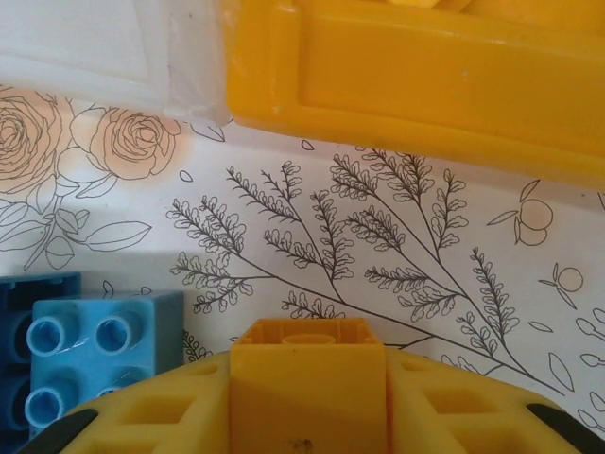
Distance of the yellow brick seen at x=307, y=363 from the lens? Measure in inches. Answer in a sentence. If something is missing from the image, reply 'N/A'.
The distance between the lens and the yellow brick seen at x=307, y=363 is 2.9 inches.
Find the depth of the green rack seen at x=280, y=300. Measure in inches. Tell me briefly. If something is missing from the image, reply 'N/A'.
N/A
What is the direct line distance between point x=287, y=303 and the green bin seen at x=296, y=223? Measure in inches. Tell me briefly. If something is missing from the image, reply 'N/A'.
N/A
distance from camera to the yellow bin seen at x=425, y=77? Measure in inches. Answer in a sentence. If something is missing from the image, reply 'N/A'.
The camera's distance to the yellow bin seen at x=425, y=77 comes out to 2.7 inches.
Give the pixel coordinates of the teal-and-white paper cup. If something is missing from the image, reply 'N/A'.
N/A
